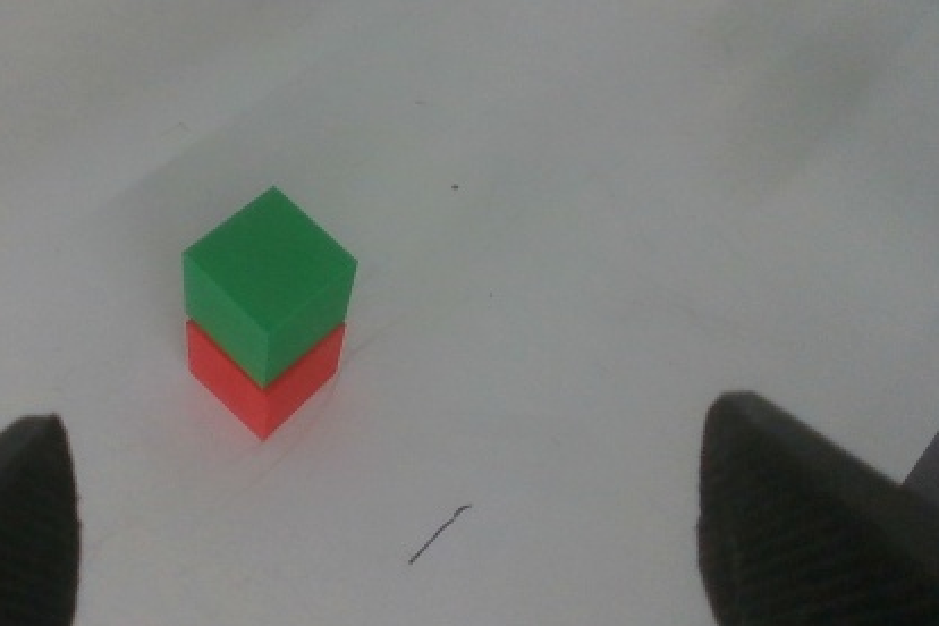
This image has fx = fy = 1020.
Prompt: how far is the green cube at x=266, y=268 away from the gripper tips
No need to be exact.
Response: Distance is 28 centimeters.

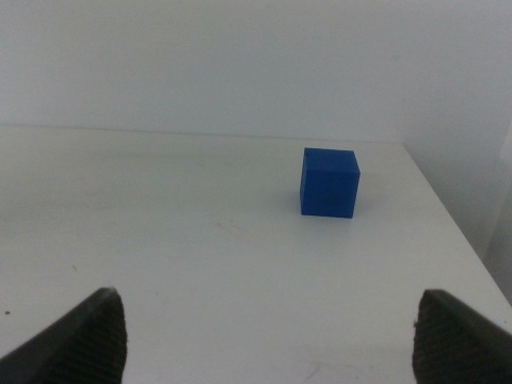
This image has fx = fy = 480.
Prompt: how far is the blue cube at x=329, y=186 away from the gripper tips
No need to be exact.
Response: Distance is 35 centimeters.

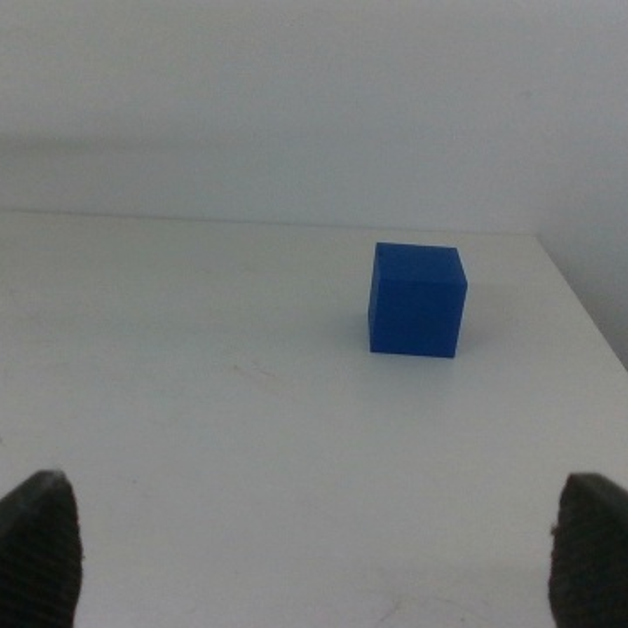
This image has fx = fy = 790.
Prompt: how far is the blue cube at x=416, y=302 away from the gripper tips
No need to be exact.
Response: Distance is 34 centimeters.

